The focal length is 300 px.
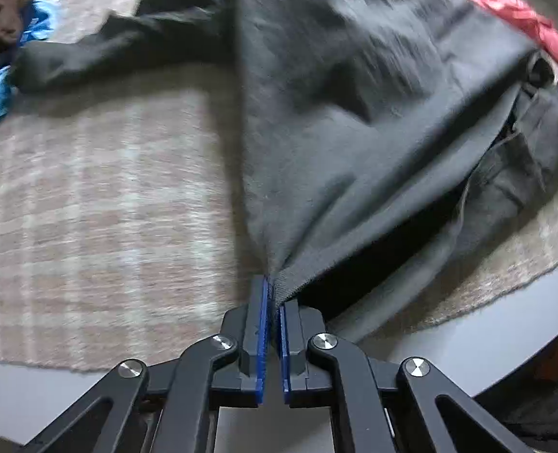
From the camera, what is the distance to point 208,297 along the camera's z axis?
0.548ft

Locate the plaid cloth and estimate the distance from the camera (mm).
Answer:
[86, 192], 179 mm

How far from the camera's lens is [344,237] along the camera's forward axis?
0.147 meters

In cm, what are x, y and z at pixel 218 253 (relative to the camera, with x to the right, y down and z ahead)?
(-3.6, 1.7, 17.4)

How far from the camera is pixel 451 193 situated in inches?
6.26

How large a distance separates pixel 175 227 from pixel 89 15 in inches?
12.85

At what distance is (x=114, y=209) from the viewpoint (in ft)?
0.583

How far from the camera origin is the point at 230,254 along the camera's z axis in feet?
0.572

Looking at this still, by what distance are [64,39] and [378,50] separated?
0.350 metres

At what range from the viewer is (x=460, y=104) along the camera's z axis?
18.0 cm

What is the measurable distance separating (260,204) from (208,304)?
66mm

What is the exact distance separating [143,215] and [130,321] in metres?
0.068

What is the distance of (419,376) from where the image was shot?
2.68 inches

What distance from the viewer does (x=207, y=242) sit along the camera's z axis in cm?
17.5

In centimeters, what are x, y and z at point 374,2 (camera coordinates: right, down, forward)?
(8.6, -19.4, 19.6)
